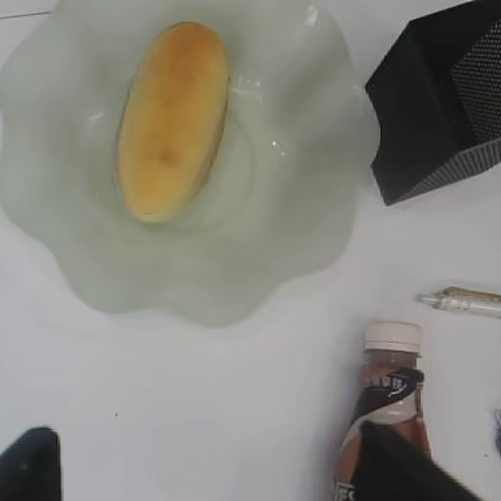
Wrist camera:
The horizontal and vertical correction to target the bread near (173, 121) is 0.016 m to the left and 0.034 m up.
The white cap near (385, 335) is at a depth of 0.384 m.
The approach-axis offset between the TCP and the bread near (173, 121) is 0.272 m.
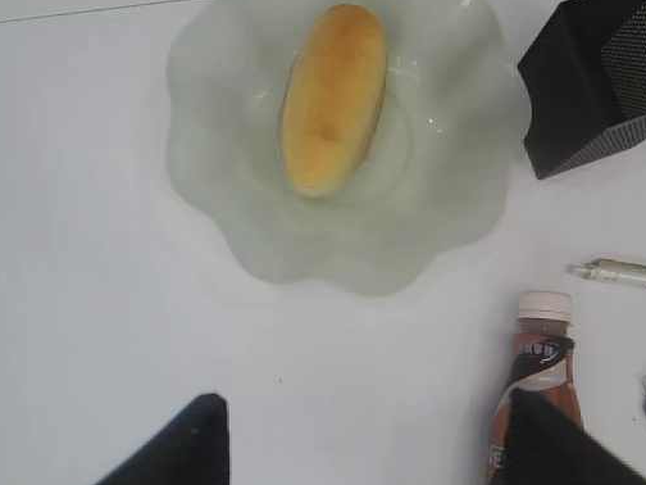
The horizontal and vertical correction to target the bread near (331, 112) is 0.018 m to the left and 0.028 m up.
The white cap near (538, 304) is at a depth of 0.383 m.
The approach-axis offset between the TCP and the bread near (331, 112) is 0.268 m.
